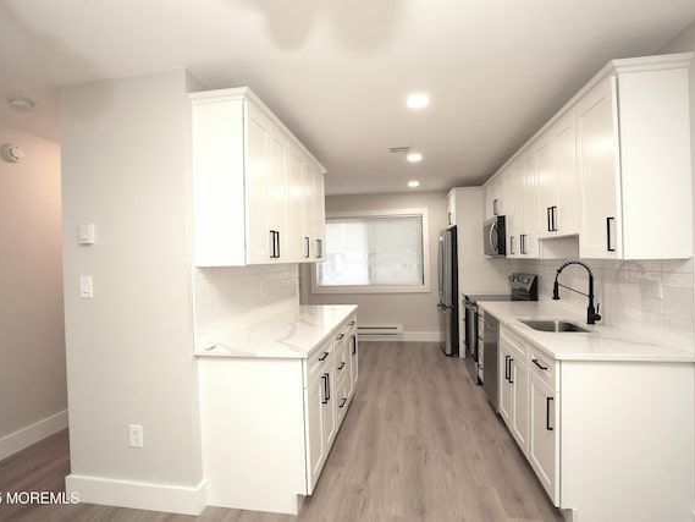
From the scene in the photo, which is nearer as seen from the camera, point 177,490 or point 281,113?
point 177,490

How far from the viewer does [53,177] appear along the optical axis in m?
3.18

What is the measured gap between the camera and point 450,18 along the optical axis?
1.66 meters

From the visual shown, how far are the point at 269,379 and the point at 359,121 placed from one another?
2.07m

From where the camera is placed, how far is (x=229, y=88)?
2.13m

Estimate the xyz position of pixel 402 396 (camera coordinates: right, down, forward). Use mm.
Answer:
(567, 1400, 3694)

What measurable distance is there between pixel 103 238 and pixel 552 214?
2985mm

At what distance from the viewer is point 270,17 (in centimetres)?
164

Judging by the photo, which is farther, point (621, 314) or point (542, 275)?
point (542, 275)

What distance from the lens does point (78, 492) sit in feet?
7.11

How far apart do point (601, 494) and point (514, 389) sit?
818 millimetres

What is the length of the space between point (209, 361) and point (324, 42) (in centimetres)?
185

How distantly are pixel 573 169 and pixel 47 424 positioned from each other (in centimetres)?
448

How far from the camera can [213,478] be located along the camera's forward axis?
2098mm

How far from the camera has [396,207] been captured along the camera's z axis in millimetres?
6046

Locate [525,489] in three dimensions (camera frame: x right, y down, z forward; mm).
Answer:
(1087, 1393, 2181)

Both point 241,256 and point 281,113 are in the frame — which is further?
point 281,113

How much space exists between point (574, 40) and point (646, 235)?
3.50 feet

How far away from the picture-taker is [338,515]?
6.56 ft

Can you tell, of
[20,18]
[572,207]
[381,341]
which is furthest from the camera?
[381,341]

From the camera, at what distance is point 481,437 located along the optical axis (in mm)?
2834

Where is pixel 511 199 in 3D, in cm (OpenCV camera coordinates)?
(170, -63, 371)

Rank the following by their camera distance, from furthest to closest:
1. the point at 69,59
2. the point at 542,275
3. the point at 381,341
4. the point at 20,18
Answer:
the point at 381,341
the point at 542,275
the point at 69,59
the point at 20,18
